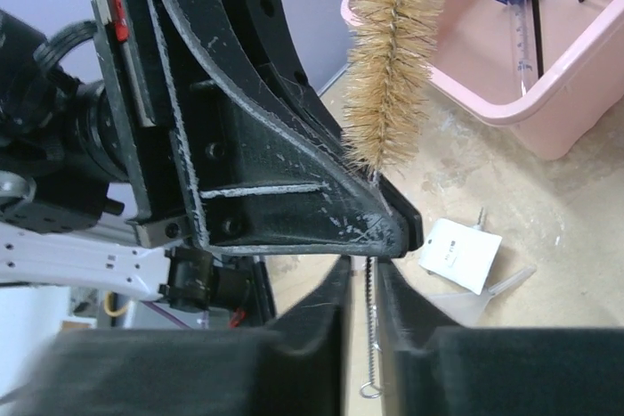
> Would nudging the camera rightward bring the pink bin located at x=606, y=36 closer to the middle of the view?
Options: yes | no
yes
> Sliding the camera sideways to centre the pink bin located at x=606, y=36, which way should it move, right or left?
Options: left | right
right
